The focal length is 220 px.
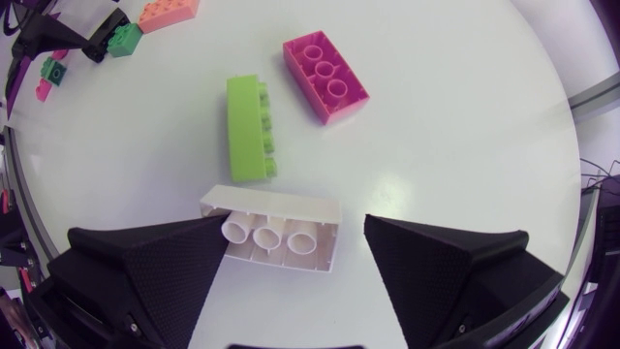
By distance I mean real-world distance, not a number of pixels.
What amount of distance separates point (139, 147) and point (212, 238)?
117 mm

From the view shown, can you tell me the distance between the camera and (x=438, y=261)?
53mm

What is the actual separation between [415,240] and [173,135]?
16.4cm

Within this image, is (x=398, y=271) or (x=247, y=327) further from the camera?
(x=247, y=327)

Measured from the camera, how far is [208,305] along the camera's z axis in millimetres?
127

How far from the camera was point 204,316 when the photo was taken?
0.412ft

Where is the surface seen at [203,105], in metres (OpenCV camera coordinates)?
(-0.073, -0.043, 0.150)

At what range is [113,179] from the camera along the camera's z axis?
0.452ft

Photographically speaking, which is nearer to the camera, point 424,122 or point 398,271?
point 398,271

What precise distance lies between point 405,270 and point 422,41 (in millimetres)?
203

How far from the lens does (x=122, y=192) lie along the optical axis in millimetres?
137

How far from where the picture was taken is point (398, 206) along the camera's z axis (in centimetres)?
14.3

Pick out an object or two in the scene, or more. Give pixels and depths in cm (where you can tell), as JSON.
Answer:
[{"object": "pink brick", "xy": [325, 79], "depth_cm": 13.4}, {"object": "lime brick", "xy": [247, 128], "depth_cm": 11.6}, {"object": "white brick", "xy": [281, 237]}, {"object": "table", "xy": [465, 126], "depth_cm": 15.5}]

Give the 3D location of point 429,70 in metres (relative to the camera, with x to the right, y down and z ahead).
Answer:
(0.115, -0.084, 0.162)

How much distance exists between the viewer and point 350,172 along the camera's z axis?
14.6 cm

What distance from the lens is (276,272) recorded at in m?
0.134

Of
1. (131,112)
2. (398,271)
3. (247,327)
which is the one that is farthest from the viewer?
(131,112)

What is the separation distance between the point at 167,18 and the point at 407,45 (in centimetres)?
23.3
